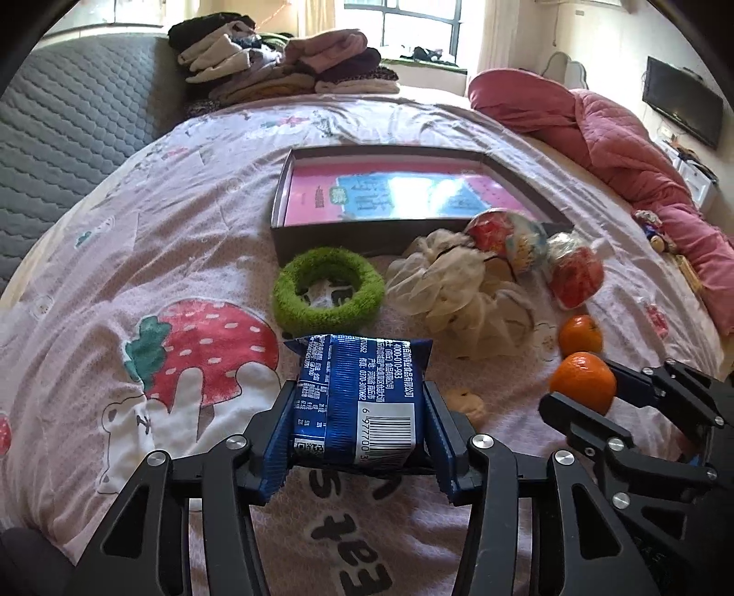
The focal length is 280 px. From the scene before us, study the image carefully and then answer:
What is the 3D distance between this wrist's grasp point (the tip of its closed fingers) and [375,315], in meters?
0.049

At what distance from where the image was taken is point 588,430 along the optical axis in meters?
0.088

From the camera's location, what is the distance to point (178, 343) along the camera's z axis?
157mm

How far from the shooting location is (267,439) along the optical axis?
0.255ft

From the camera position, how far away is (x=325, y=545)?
97 millimetres

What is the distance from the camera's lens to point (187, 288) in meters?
0.197

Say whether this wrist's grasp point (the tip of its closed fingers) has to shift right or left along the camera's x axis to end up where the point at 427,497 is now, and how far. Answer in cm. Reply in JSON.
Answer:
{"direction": "right", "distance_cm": 3.1}

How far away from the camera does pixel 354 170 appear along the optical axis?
1.132 feet

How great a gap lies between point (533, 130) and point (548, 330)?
34.68 inches

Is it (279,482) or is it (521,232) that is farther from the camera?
(521,232)

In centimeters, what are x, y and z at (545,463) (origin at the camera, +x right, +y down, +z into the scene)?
(5.7, 4.6, 6.6)

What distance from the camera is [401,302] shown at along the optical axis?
160mm

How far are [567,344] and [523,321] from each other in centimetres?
5.0

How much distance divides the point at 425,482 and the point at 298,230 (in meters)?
0.182

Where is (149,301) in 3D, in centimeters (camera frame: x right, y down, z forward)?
(-17.4, -1.1, 18.4)

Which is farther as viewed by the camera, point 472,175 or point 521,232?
point 472,175

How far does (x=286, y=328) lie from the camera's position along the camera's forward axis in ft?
0.522

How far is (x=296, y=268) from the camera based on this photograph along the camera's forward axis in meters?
0.186

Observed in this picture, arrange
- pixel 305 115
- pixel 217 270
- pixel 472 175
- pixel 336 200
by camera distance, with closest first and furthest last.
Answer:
pixel 217 270
pixel 336 200
pixel 472 175
pixel 305 115

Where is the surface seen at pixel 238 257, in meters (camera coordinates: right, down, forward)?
(-0.109, -0.049, 0.228)

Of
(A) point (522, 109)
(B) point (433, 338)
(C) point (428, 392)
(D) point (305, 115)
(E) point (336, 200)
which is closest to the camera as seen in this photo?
(C) point (428, 392)

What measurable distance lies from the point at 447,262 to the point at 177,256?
0.240 m

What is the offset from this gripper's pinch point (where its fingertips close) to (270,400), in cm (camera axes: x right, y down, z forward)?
(-4.9, 1.1, 1.0)

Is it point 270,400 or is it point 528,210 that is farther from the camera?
point 528,210

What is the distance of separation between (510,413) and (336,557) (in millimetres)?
122

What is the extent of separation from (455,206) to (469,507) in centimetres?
28.2

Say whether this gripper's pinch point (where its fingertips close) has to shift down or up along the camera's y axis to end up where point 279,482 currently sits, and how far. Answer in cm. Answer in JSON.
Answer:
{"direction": "down", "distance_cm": 2.0}
